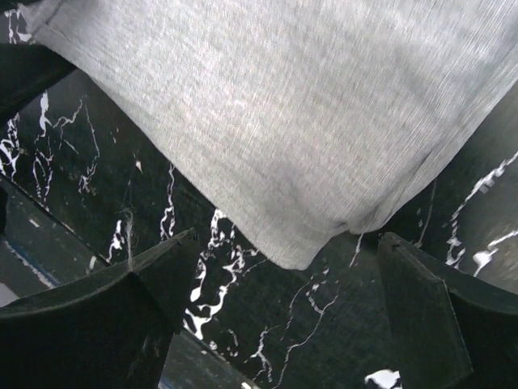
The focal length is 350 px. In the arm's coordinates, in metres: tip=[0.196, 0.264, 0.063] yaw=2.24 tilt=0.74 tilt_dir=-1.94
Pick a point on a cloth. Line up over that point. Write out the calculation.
Cloth: at (309, 101)
Spot straight below the gripper: (322, 212)
Error right in the picture ≈ -0.008 m
Error up in the picture ≈ 0.057 m
Picture right, in the arm's axes = (cos(yaw), sin(yaw)) = (cos(2.24), sin(2.24)) = (-0.620, 0.784)
Picture up, in the arm's axes = (-sin(yaw), cos(yaw)) = (-0.784, -0.620)
Move = error right × picture right + error up × picture up = -0.008 × (-0.620, 0.784) + 0.057 × (-0.784, -0.620) = (-0.040, -0.042) m
Target = tip + move = (0.196, 0.264) + (-0.040, -0.042) = (0.156, 0.222) m
Distance to move = √((-0.040)² + (-0.042)²) = 0.058 m
Lined up already (within 0.02 m)? 0.058 ≥ 0.02, so no
